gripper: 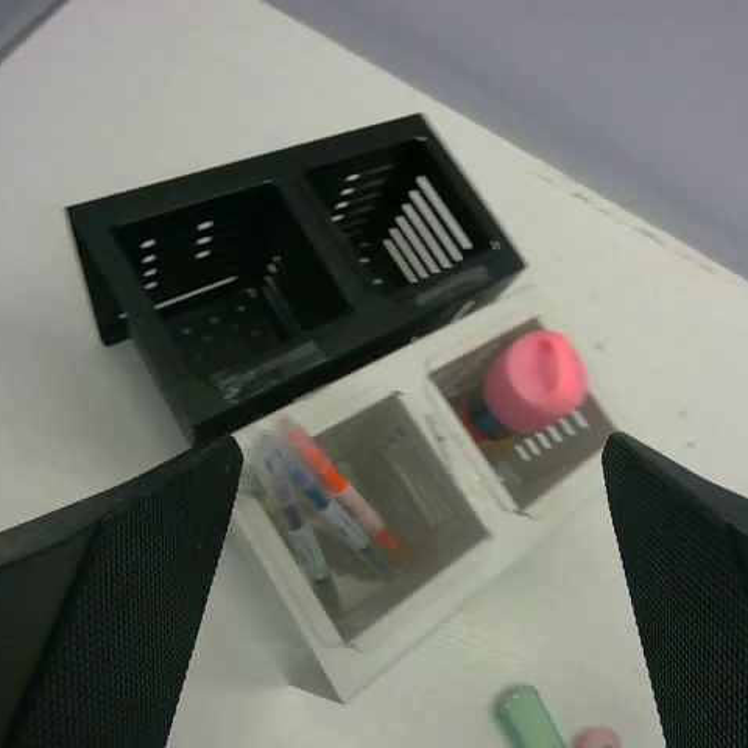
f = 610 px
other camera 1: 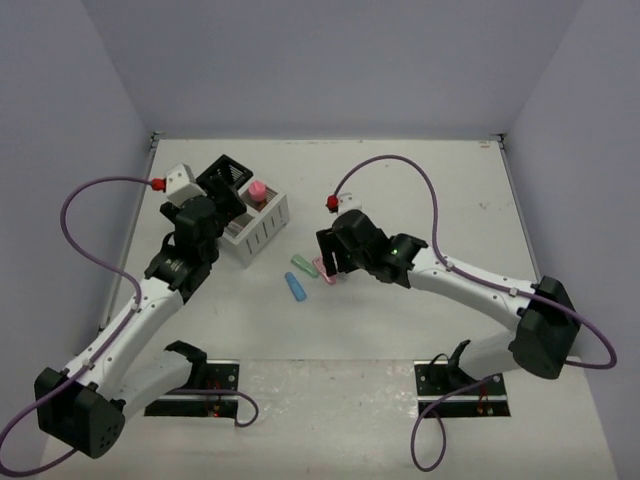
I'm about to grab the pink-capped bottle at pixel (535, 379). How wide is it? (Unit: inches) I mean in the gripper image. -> Approximately 1.6 inches.
